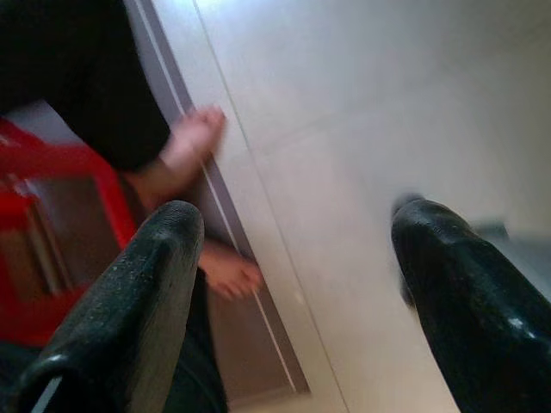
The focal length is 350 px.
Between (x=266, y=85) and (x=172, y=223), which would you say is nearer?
(x=172, y=223)

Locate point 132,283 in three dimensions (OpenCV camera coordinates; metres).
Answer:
(-0.026, 0.014, 0.062)

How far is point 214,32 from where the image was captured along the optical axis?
2.313 feet

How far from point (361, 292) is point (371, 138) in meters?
0.29

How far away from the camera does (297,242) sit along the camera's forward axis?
69.2 centimetres

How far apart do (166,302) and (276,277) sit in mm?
650

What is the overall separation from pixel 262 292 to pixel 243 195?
0.20 metres

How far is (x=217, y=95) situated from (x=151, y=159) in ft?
0.66

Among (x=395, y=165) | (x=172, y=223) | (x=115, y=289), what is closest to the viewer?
(x=115, y=289)

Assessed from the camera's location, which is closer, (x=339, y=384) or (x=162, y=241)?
(x=162, y=241)

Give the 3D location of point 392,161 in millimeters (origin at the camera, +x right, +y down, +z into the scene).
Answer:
(207, -81, 639)

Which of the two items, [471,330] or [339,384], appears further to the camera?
[339,384]

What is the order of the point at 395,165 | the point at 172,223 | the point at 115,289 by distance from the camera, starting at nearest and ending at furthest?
the point at 115,289 < the point at 172,223 < the point at 395,165

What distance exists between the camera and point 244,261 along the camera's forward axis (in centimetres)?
69.5

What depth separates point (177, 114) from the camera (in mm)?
725

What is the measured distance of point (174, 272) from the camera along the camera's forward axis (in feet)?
0.24

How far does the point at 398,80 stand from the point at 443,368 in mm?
643

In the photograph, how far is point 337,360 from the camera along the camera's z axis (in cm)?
69.9

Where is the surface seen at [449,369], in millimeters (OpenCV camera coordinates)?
(35, 34, 72)

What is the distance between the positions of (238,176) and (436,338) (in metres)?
0.65

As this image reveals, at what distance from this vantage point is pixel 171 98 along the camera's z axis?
729 millimetres

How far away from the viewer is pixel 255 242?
71.1 cm

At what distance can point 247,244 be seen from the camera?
2.339 ft
